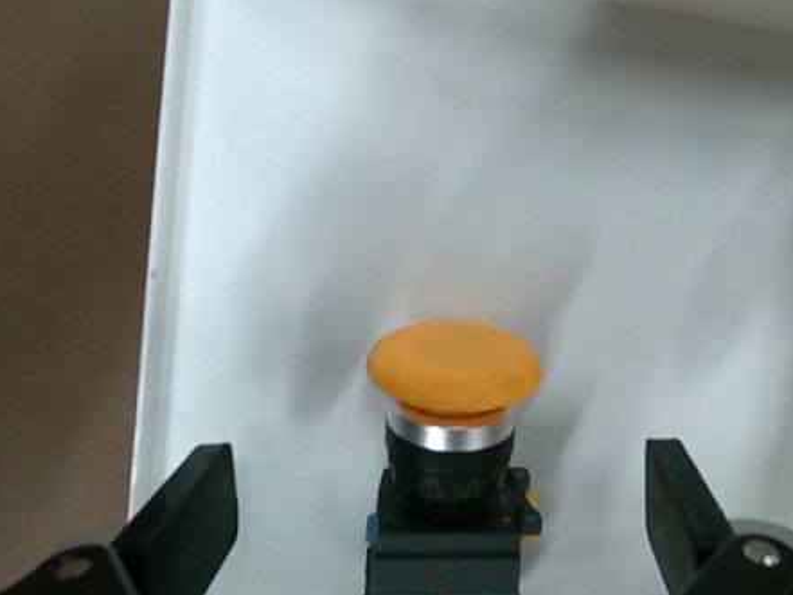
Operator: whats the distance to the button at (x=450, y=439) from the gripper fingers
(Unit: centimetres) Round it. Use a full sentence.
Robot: Measured from the fingertips, the button at (x=450, y=439) is 2 cm away.
